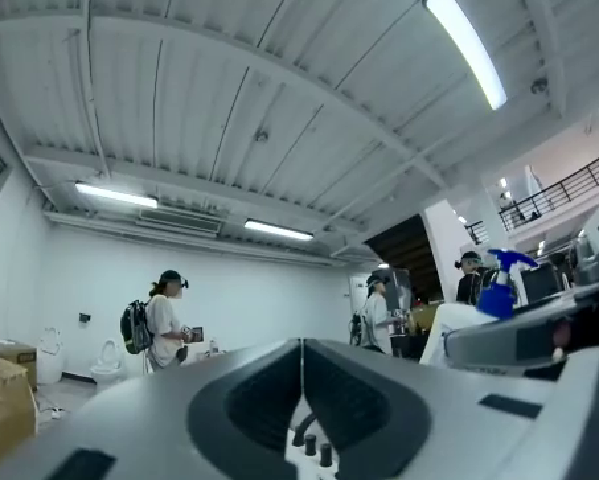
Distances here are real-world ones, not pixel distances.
- How far is the spot at pixel (192, 189) from the spot at pixel (217, 76)?
- 1.35 m
- How far is the spot at pixel (269, 173) from the spot at pixel (409, 90)?
- 1.75 m
- How far is the spot at pixel (225, 105) from the spot at pixel (333, 221)?
- 2.36 m
- How far does the camera sit from the spot at pixel (409, 90)?
- 1.38 m
- Can you tell how far the spot at pixel (217, 76) is from the camera?
- 1.27 m
